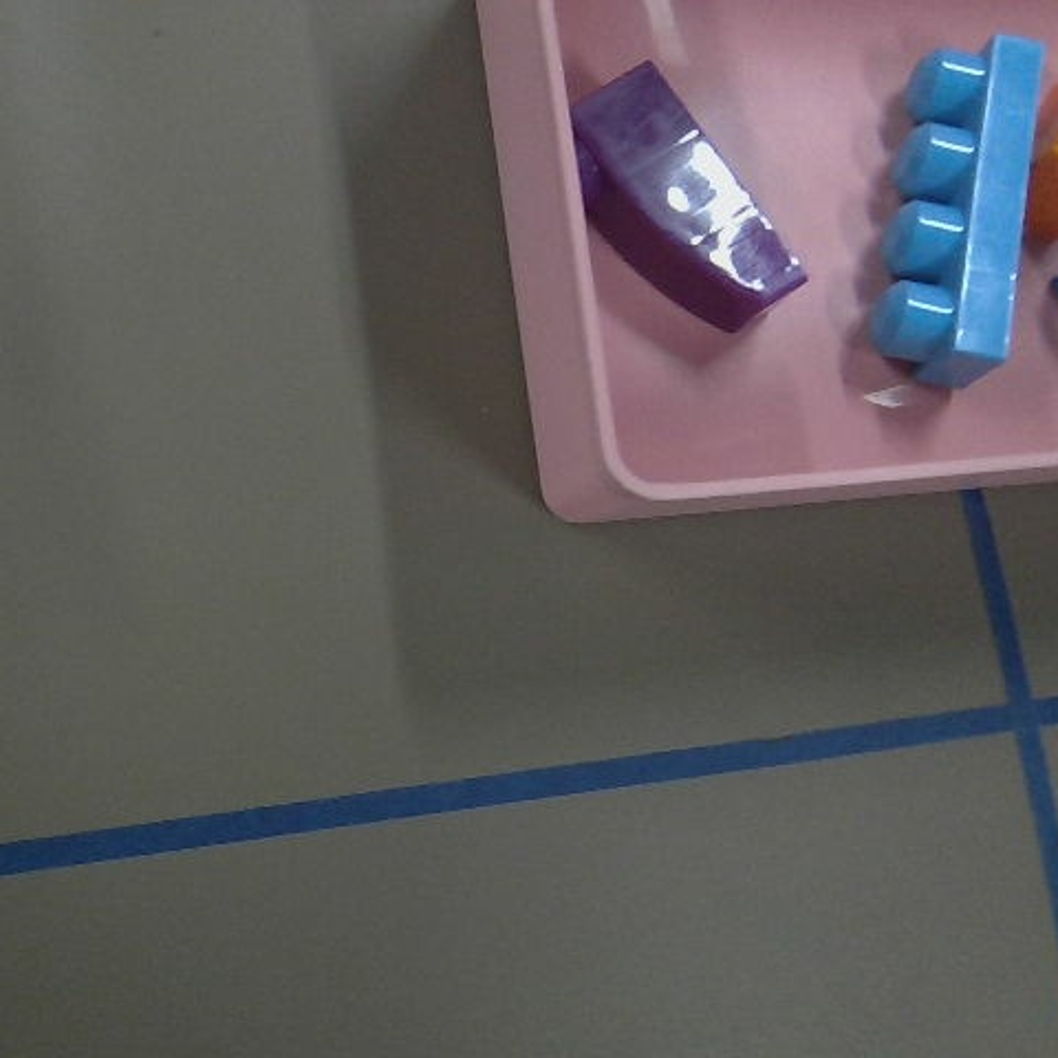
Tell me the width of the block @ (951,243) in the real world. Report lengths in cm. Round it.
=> 4 cm
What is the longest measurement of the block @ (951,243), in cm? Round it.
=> 12 cm
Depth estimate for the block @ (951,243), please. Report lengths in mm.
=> 360 mm
